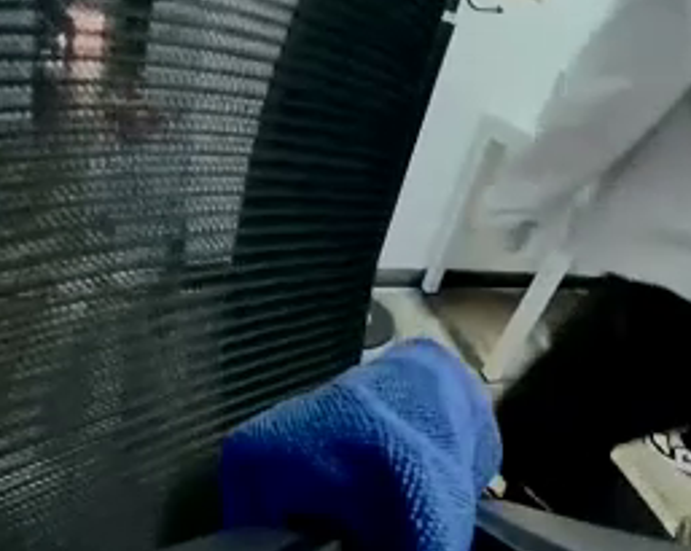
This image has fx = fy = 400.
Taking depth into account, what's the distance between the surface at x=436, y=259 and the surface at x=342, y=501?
1.58 meters.
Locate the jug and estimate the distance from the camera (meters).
Not in this picture.
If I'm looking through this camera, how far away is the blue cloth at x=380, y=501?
0.07 meters.
